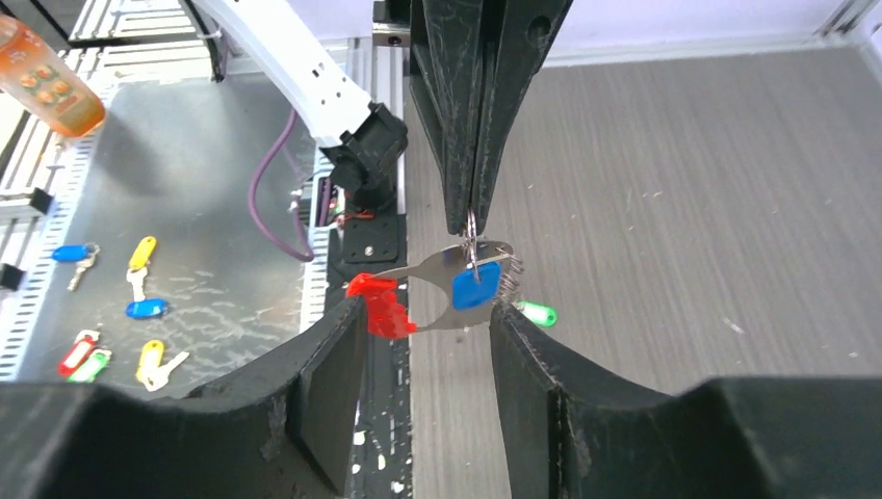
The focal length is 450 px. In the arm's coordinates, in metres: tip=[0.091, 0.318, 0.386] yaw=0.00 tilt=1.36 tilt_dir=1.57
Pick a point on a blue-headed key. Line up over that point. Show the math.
Blue-headed key: at (475, 288)
Spot straight below the gripper: (440, 436)
Offset right in the picture ≈ 0.020 m
Offset up in the picture ≈ 0.023 m
Picture right, in the arm's axes = (cos(yaw), sin(yaw)) = (cos(0.00), sin(0.00)) = (1.000, 0.000)
Picture up, in the arm's axes = (-sin(yaw), cos(yaw)) = (0.000, 1.000)
Move = offset right * picture right + offset up * picture up = 0.020 * (1.000, 0.000) + 0.023 * (0.000, 1.000) = (0.020, 0.023) m
New position = tip + move = (0.091, 0.318) + (0.020, 0.023) = (0.111, 0.341) m
Length of the move = sqrt(0.020^2 + 0.023^2) = 0.030 m
Lined up before the move (within 0.02 m)? 0.030 >= 0.02, so no
